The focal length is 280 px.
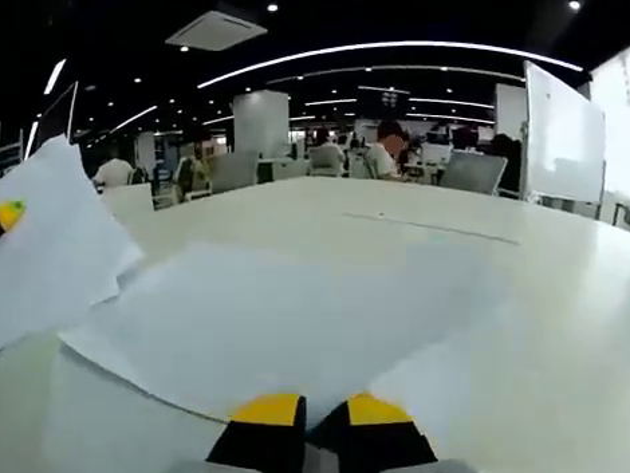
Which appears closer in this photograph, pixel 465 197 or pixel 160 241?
pixel 160 241

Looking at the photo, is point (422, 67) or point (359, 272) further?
point (422, 67)

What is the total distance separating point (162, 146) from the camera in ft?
15.367

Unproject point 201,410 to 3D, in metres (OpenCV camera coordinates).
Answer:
(-0.054, 0.079, 0.106)

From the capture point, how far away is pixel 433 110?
5027 millimetres

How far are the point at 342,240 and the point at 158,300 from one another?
222 millimetres

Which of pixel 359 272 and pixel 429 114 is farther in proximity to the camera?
pixel 429 114

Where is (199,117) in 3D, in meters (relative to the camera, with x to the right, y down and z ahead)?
(-2.212, -2.351, 4.799)

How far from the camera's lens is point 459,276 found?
24.0cm

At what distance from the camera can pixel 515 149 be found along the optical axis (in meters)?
2.030

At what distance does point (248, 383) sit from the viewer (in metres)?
0.125

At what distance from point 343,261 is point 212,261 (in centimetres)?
13.8

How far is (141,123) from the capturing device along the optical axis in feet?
14.566

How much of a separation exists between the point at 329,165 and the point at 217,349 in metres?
3.670

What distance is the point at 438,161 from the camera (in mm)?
3118

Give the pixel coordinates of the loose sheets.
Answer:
(294,324)

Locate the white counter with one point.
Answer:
(589, 334)

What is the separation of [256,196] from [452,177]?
0.954 metres

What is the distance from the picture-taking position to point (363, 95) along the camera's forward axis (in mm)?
2715
